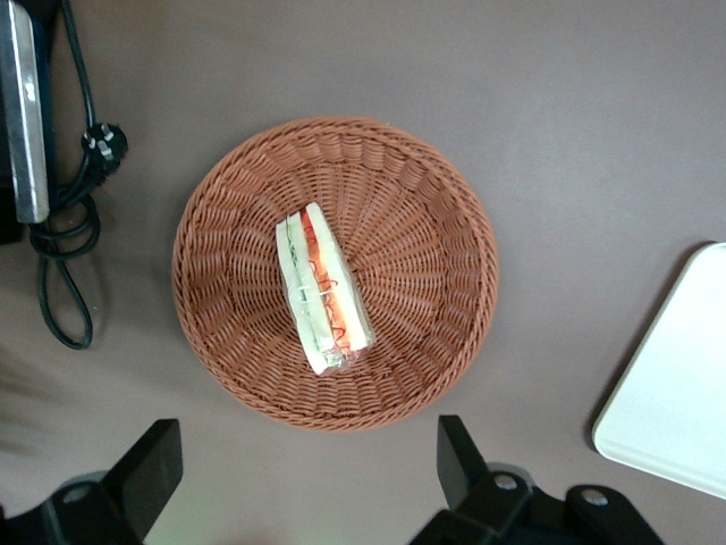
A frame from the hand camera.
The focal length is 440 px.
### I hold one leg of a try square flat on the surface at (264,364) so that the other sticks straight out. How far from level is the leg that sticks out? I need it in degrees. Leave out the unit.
33

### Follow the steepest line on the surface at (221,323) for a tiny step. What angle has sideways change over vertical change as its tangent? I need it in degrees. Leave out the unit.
33

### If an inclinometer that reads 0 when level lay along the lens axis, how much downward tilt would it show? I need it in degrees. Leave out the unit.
77

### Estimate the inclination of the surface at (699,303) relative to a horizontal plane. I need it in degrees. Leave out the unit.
2

